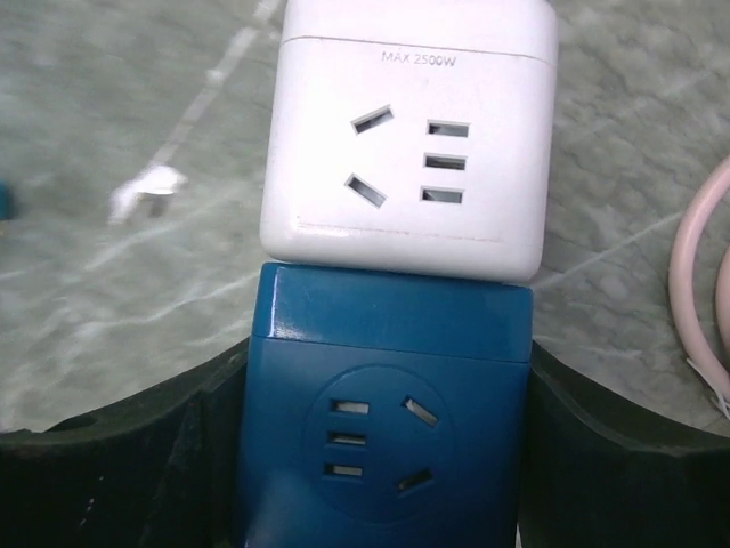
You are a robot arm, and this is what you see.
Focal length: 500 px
Is the point at x=248, y=451 or is the point at x=38, y=419 the farther one from the camera?
[1] the point at x=38, y=419 [2] the point at x=248, y=451
[1] the point at x=38, y=419
Which is closer to the camera if you compare the point at x=45, y=114 and the point at x=293, y=345?
[1] the point at x=45, y=114 [2] the point at x=293, y=345
[2] the point at x=293, y=345
distance from the point at x=293, y=345 to the point at x=431, y=314 in cm? No need to be exact.
3 centimetres
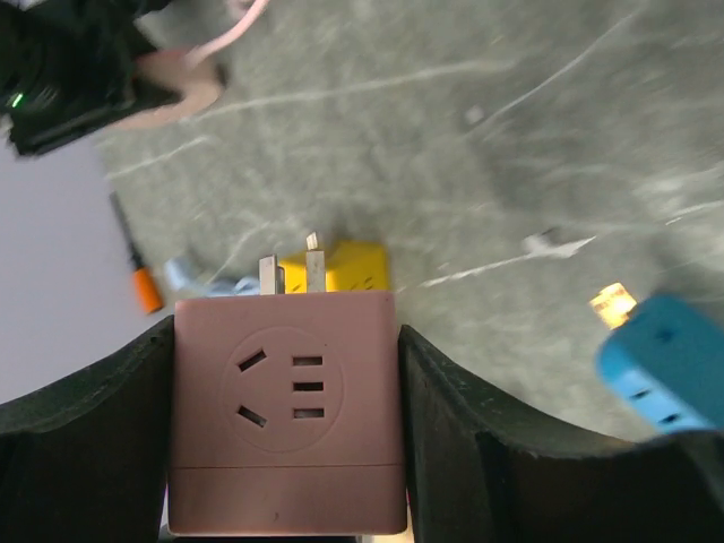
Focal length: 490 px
Is the point at x=634, y=220 or is the point at x=65, y=166 the farther one from the camera?
[1] the point at x=634, y=220 [2] the point at x=65, y=166
[2] the point at x=65, y=166
Which is closer to the camera if you compare the point at x=94, y=215 and the point at x=273, y=386?
[1] the point at x=94, y=215 [2] the point at x=273, y=386
[2] the point at x=273, y=386
distance from the point at x=634, y=220 to the point at x=250, y=322?
[1] 9 centimetres [2] 20 centimetres
[2] 20 centimetres
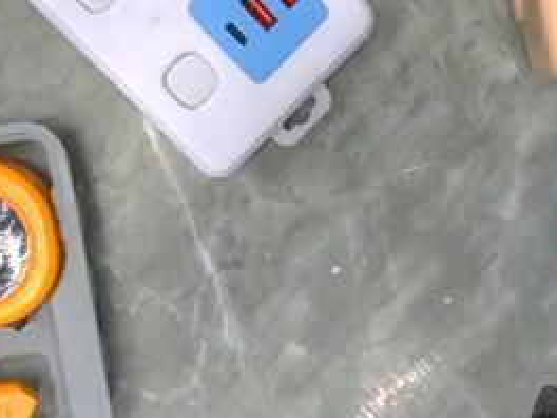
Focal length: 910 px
distance from the point at x=391, y=134 to the point at x=262, y=416?
[1] 6 centimetres [2] 12 centimetres
[2] 12 centimetres
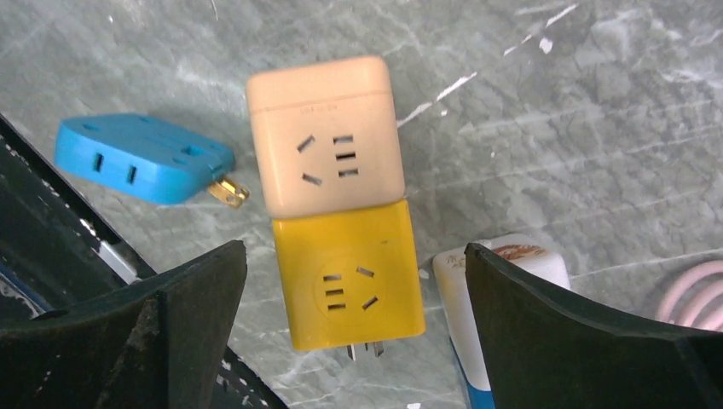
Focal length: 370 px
distance from the point at x=115, y=180 to the point at x=559, y=123?
[1] 21 centimetres [2] 12 centimetres [3] 37 centimetres
[1] 21 centimetres
